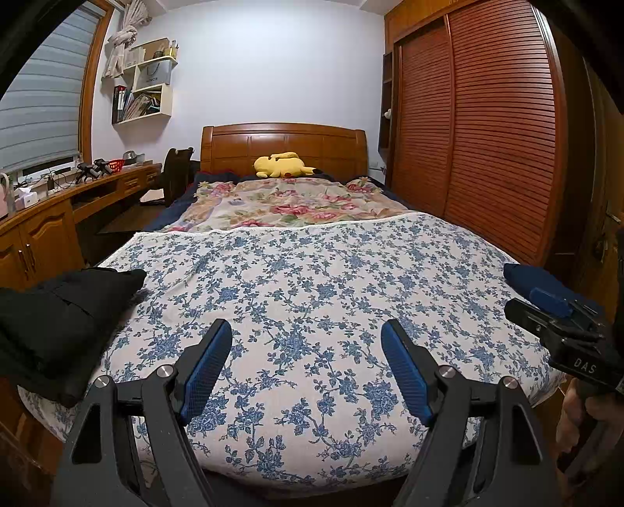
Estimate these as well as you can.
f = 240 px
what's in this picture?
A gripper with blue-padded fingers faces a bed with floral bedding and a yellow plush toy, with a wooden desk on the left and a wardrobe on the right.

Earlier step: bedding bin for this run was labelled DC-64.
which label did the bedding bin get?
The bedding bin was labelled DC-64.

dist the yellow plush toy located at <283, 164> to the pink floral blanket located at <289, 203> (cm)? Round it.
approx. 61cm

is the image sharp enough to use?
Yes, the bedding pattern and gripper fingers look clear, though the corners are dark from the wide lens.

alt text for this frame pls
Wide-angle gripper view of a bedroom with a floral-covered bed, a wooden desk and a louvered wardrobe.

